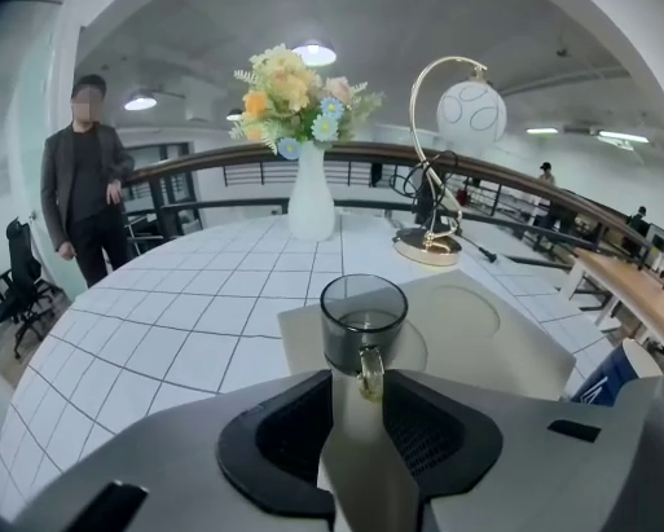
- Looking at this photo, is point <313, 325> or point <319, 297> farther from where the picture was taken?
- point <319, 297>
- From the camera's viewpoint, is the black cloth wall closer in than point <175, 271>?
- black cloth wall not found
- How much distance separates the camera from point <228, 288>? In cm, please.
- 27.2 cm
